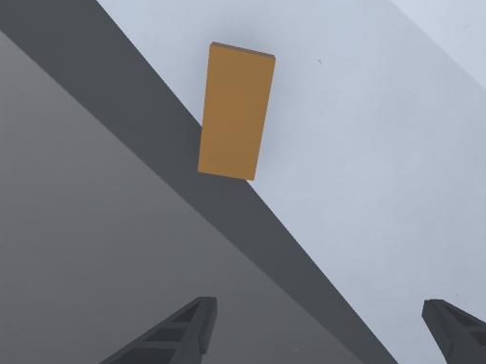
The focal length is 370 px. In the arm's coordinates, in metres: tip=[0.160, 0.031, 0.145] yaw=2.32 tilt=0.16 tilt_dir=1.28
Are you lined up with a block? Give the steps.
Block: pixel (234, 110)
Spot straight below the gripper: (282, 143)
Gap right in the picture ≈ -0.026 m
Gap up in the picture ≈ 0.023 m
Picture right, in the arm's axes = (cos(yaw), sin(yaw)) = (cos(2.32), sin(2.32)) = (-0.681, 0.732)
Picture up, in the arm's axes = (-sin(yaw), cos(yaw)) = (-0.732, -0.681)
Move = gap right * picture right + gap up * picture up = -0.026 * (-0.681, 0.732) + 0.023 * (-0.732, -0.681) = (0.001, -0.035) m
Goal = tip + move = (0.160, 0.031) + (0.001, -0.035) = (0.161, -0.004) m
Distance to move = sqrt(0.001^2 + (-0.035)^2) = 0.035 m
Lined up (within 0.02 m)? 0.035 >= 0.02, so no
